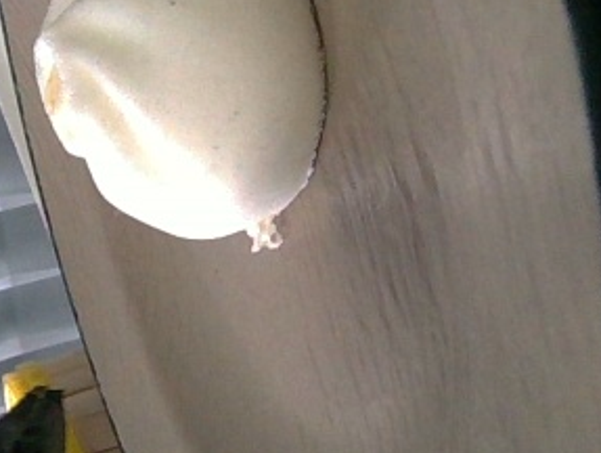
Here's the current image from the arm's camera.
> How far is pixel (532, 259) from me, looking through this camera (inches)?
2.5 in
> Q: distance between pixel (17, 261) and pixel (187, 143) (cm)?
76.1 cm
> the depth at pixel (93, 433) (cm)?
30.1 cm
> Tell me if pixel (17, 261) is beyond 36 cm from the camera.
Yes
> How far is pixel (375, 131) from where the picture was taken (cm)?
12.1 cm
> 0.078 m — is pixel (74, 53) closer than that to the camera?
No
